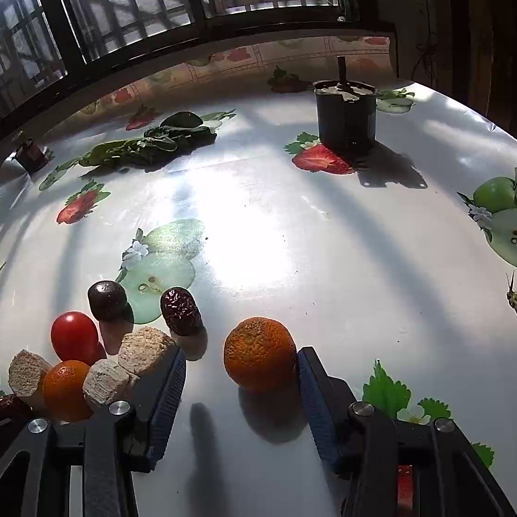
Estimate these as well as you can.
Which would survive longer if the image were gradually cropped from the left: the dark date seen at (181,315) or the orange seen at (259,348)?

the orange

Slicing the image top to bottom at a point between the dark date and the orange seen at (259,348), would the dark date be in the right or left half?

left

